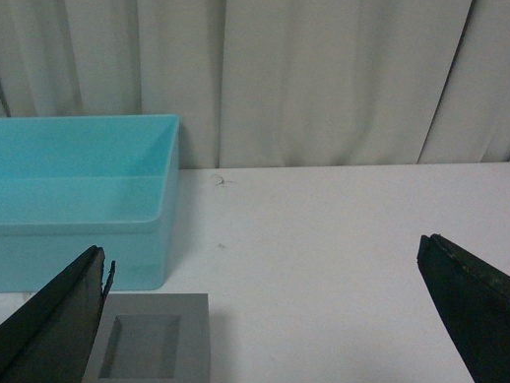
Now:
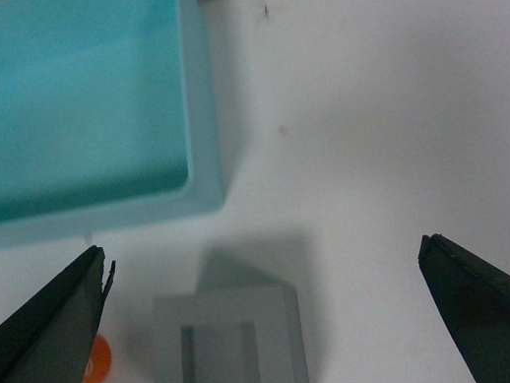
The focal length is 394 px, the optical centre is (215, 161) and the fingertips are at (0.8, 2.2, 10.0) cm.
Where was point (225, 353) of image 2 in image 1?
[147, 348]
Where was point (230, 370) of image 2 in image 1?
[148, 361]
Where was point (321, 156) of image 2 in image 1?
[247, 264]
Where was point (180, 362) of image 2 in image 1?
[105, 349]
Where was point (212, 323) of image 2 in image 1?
[145, 316]
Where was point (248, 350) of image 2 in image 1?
[168, 346]
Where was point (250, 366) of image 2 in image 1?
[167, 358]
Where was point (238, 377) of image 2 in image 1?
[154, 367]
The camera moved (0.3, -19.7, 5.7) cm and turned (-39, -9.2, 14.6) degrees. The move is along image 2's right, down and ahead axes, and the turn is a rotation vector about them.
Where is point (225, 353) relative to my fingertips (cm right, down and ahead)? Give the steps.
Match in image 1: (147, 348)
Lens distortion: small
Corrected for the turn = (147, 348) rotated by (39, 9.2, -14.6) degrees = (227, 70)
Parallax in y = 70 - 353 = -283 px
Pixels from centre = 70 - 161 = -91 px
Depth = (focal length * move down - pixels from centre * move ahead) / parallax = (394 * (-19.7) - (-91) * 5.7) / (-283) = (-7761.8 - (-518.7)) / (-283) = -7243.1 / (-283) = 25.6 cm
Right of the camera = (x - centre x) * depth / focal length = (225 - 215) * 25.6 / 394 = 0.6 cm
Down from the camera = (y - centre y) * depth / focal length = (353 - 161) * 25.6 / 394 = 12.5 cm
From the fingertips = (right, down, depth) - fingertips = (0.6, 12.5, 25.6) - (0.8, 2.2, 10.0) = (-0.2, 10.3, 15.6) cm
Between the fingers? no
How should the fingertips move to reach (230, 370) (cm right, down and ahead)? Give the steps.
Match in image 1: (148, 361)
Lens distortion: small
Corrected for the turn = (148, 361) rotated by (39, 9.2, -14.6) degrees = (231, 80)
Parallax in y = 80 - 370 = -290 px
Pixels from centre = 80 - 161 = -81 px
Depth = (focal length * move down - pixels from centre * move ahead) / parallax = (394 * (-19.7) - (-81) * 5.7) / (-290) = (-7761.8 - (-461.7)) / (-290) = -7300.1 / (-290) = 25.2 cm
Right of the camera = (x - centre x) * depth / focal length = (230 - 215) * 25.2 / 394 = 1.0 cm
Down from the camera = (y - centre y) * depth / focal length = (370 - 161) * 25.2 / 394 = 13.4 cm
From the fingertips = (right, down, depth) - fingertips = (1.0, 13.4, 25.2) - (0.8, 2.2, 10.0) = (0.2, 11.2, 15.2) cm
Between the fingers? no
